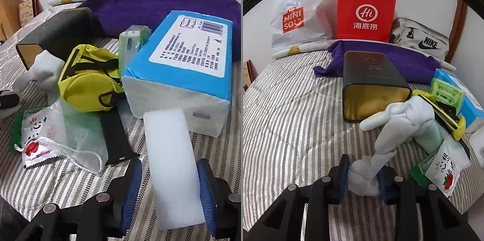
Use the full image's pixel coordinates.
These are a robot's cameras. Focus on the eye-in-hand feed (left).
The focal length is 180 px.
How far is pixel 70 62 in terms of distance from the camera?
0.669 ft

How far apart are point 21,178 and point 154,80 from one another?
176 mm

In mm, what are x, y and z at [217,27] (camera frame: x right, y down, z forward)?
(106, -109, 167)

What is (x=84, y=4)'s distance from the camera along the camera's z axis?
0.361 m

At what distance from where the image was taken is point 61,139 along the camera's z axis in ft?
0.597

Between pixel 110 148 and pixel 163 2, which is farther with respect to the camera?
pixel 163 2

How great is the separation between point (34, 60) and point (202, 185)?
27.7cm

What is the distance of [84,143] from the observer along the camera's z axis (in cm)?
18.1

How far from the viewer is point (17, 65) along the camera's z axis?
324 millimetres

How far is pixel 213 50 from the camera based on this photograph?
0.142 metres

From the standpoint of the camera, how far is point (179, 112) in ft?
0.407

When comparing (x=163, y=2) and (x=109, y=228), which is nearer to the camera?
(x=109, y=228)

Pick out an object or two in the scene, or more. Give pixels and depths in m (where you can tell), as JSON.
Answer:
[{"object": "mesh bag", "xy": [71, 140]}, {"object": "purple towel", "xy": [160, 8], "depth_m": 0.344}, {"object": "blue tissue pack", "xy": [186, 61], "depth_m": 0.137}, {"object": "white sponge block", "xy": [174, 169], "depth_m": 0.107}, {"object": "yellow pouch", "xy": [89, 81], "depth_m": 0.167}]

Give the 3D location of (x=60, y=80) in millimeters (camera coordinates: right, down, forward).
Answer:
(-64, -40, 178)

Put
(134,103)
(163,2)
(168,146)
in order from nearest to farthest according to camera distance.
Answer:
1. (168,146)
2. (134,103)
3. (163,2)

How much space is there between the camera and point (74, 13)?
10.26 inches

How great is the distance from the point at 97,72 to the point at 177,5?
0.293 meters

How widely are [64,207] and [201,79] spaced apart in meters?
0.164
